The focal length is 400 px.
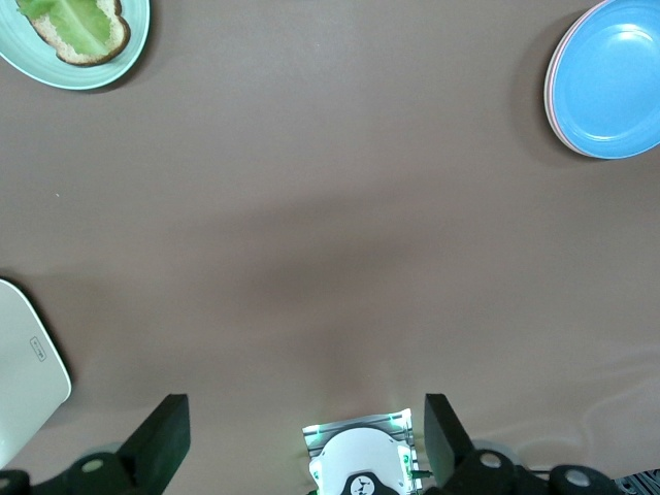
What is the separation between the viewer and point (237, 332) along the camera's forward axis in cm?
63.7

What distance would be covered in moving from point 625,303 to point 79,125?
0.872 m

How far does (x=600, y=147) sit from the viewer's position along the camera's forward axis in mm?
559

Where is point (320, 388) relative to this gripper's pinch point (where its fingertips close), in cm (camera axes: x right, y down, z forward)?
(-1.2, 17.2, 52.0)

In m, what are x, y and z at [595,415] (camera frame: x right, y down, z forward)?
(0.495, 0.308, 0.748)

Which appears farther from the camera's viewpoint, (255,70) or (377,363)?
(377,363)

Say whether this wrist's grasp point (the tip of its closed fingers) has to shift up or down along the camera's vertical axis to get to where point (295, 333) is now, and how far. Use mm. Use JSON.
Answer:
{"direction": "down", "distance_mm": 69}

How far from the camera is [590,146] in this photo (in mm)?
556

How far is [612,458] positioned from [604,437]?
0.201 feet

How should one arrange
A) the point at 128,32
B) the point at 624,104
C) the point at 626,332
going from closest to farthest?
the point at 128,32 < the point at 624,104 < the point at 626,332

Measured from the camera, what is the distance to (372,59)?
51.2 centimetres

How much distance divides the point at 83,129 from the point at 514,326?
2.321 ft

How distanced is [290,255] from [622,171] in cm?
50.7

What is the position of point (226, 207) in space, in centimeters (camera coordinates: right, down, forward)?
(-15.1, -6.3, 56.6)

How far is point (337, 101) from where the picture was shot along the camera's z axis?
1.730ft

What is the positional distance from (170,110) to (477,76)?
1.336 feet

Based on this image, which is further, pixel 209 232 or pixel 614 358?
pixel 614 358

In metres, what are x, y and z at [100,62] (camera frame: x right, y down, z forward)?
(-0.283, -0.230, 0.481)

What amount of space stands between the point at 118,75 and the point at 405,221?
419 millimetres

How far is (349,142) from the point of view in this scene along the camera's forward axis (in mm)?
546

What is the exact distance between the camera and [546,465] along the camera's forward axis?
0.787 m

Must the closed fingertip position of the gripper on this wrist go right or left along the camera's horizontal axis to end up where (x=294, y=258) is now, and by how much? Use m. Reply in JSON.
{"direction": "left", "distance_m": 0.048}

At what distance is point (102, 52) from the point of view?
45.6cm

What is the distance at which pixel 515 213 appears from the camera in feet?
1.963

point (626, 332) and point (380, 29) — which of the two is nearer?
point (380, 29)

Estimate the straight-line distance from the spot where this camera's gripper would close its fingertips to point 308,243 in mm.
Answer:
435

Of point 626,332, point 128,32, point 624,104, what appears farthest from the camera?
point 626,332
